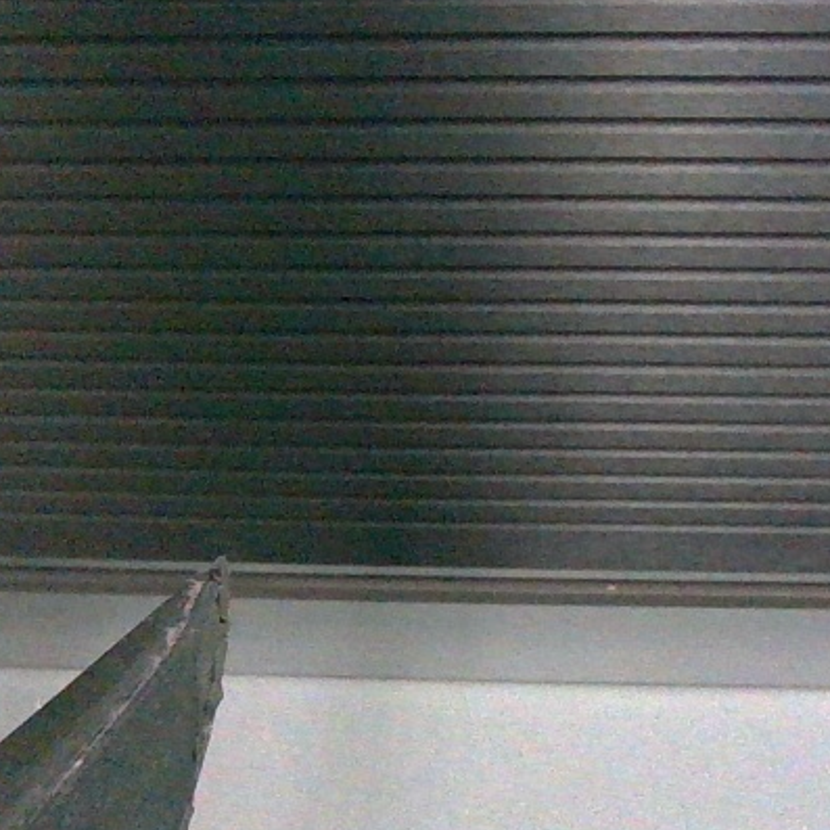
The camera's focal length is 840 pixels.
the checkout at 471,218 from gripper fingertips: 42.9cm
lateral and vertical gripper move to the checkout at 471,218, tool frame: 2.5cm left, 9.2cm down
